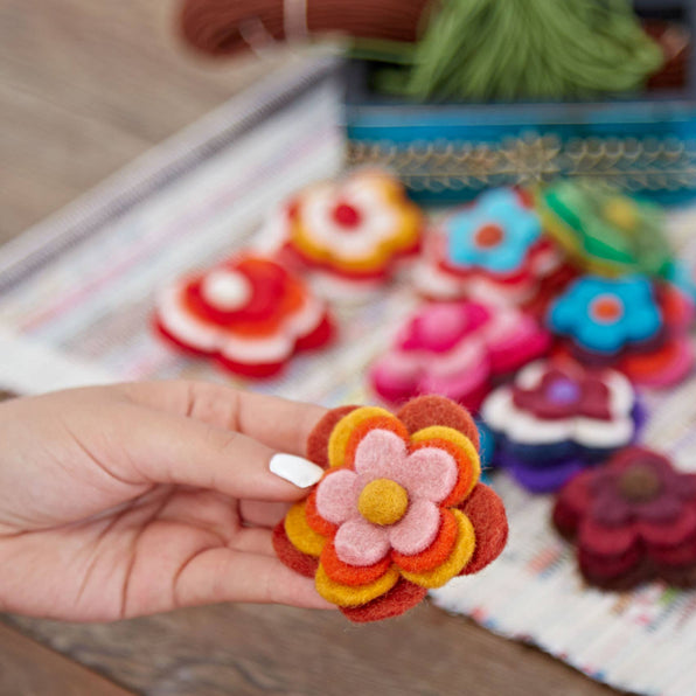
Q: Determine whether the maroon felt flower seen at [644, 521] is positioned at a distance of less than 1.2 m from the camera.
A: yes
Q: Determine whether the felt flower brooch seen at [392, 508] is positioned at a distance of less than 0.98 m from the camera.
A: yes
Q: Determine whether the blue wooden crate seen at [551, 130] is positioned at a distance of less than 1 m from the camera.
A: yes
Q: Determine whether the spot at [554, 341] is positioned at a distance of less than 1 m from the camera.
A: yes
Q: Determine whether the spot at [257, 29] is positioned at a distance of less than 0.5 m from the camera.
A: no
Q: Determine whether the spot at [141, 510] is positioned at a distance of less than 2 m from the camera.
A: yes
